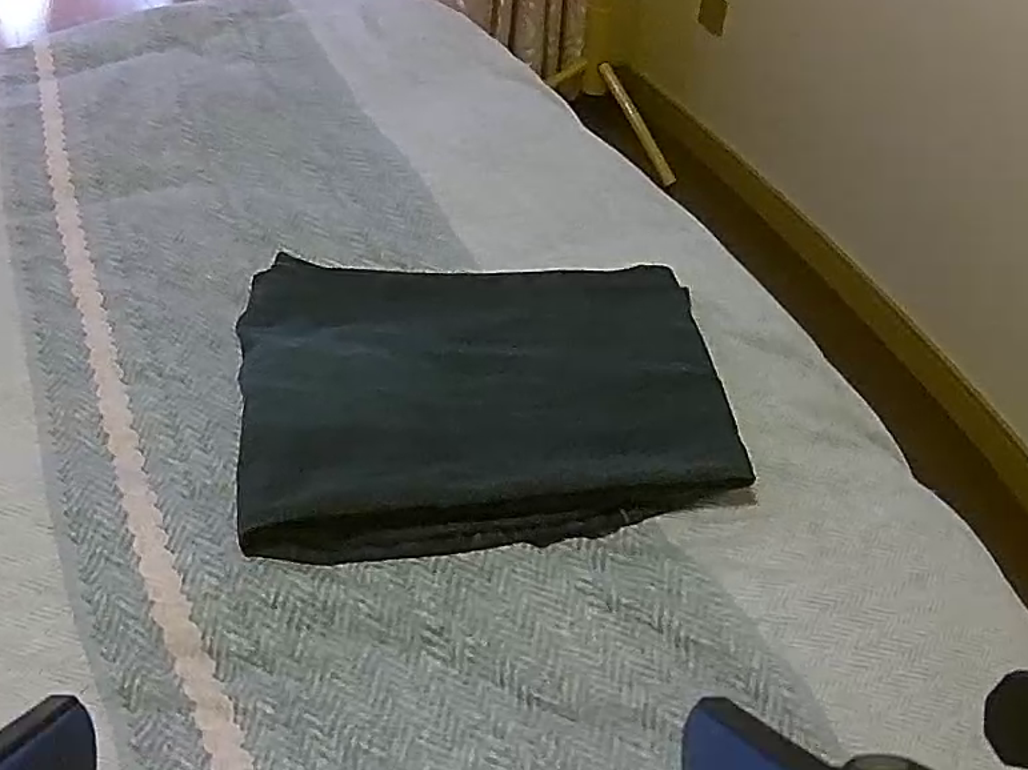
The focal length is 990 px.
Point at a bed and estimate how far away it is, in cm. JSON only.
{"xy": [416, 758], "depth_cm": 53.5}
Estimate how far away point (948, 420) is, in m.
1.628
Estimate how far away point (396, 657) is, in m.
0.579
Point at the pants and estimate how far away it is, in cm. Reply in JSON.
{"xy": [483, 412], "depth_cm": 65.4}
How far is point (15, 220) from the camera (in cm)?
91.4
